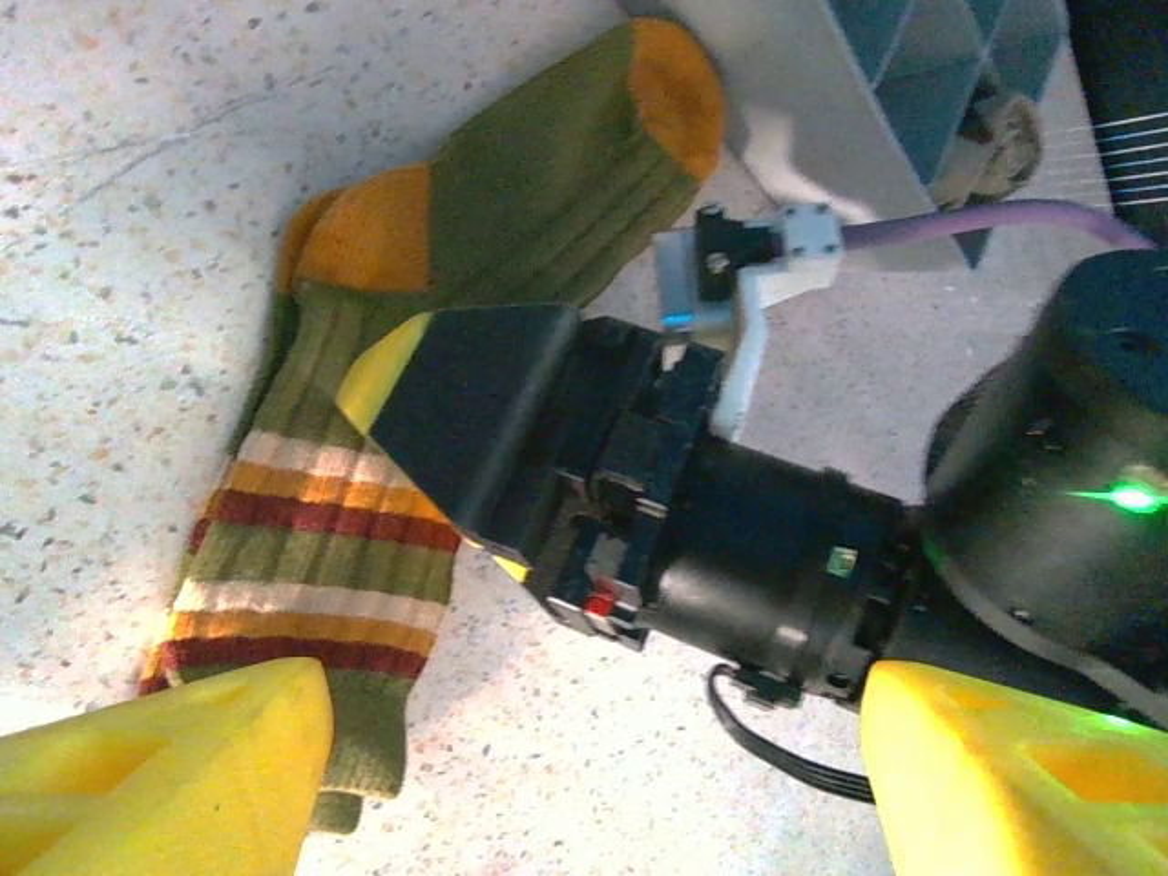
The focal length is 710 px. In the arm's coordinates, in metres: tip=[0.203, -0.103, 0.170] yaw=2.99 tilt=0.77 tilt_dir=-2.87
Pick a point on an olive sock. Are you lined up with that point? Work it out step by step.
Olive sock: at (336, 530)
Where the gripper would land if it went straight down: (248, 482)
Error right in the picture ~ 0.023 m
Error up in the picture ~ -0.019 m
Picture right, in the arm's axes = (cos(yaw), sin(yaw)) = (cos(2.99), sin(2.99)) = (-0.989, 0.151)
Picture up, in the arm's axes = (-sin(yaw), cos(yaw)) = (-0.151, -0.989)
Move = error right * picture right + error up * picture up = 0.023 * (-0.989, 0.151) + (-0.019) * (-0.151, -0.989) = (-0.020, 0.022) m
New position = tip + move = (0.203, -0.103) + (-0.020, 0.022) = (0.183, -0.081) m
Length of the move = sqrt((-0.020)**2 + 0.022**2) = 0.030 m
Lined up (within 0.02 m)? 0.030 >= 0.02, so no
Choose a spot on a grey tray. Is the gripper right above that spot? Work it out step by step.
Grey tray: at (849, 101)
Where the gripper would land if it went straight down: (248, 482)
Error right in the picture ~ 0.209 m
Error up in the picture ~ 0.128 m
Picture right, in the arm's axes = (cos(yaw), sin(yaw)) = (cos(2.99), sin(2.99)) = (-0.989, 0.151)
Picture up, in the arm's axes = (-sin(yaw), cos(yaw)) = (-0.151, -0.989)
Move = error right * picture right + error up * picture up = 0.209 * (-0.989, 0.151) + 0.128 * (-0.151, -0.989) = (-0.226, -0.095) m
New position = tip + move = (0.203, -0.103) + (-0.226, -0.095) = (-0.023, -0.198) m
Length of the move = sqrt((-0.226)**2 + (-0.095)**2) = 0.245 m
Lined up (within 0.02 m)? 0.245 >= 0.02, so no
